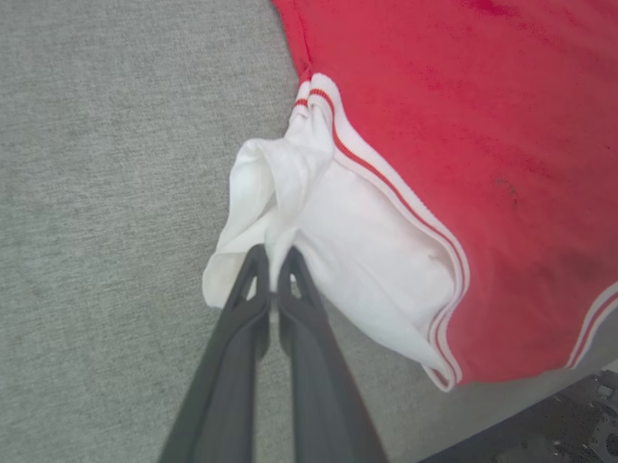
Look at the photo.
Estimate, in the real 3D scene, the distance from the white sleeve @ (333, 225) to the surface at (462, 303). Roughly is fine.
Just about 7 centimeters.

In three-dimensional space, how far apart are the surface at (294, 95) and the surface at (374, 288)? Roughly is fine.
Best guess: 10 centimeters.

At what distance from the camera does the white sleeve @ (333, 225) appear? Roughly is fine.
It's roughly 15 centimeters from the lens.

What's the distance to the surface at (462, 303) from the camera position? Roughly is fine.
The surface at (462, 303) sits about 17 centimeters away.

What's the camera's distance to the surface at (374, 288)? Roughly is fine.
That's 14 centimeters.

How much greater is the camera distance to the surface at (530, 384) than to the surface at (125, 80)? Roughly is fine.
4 centimeters more distance.

